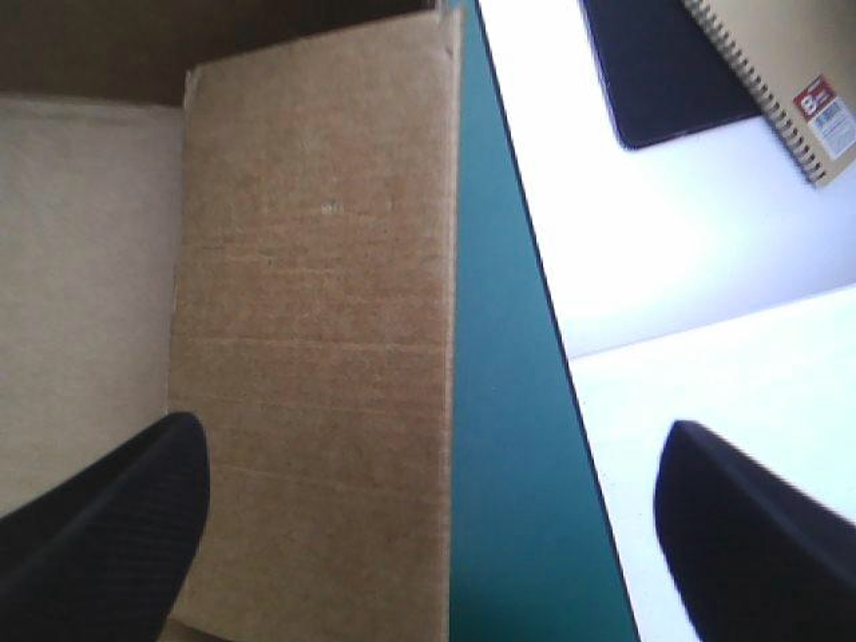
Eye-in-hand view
Q: gripper-frame offset to the spiral notebook at x=789, y=50? I need it in cm. No need to be exact.
A: 23 centimeters right, 7 centimeters up, 36 centimeters forward
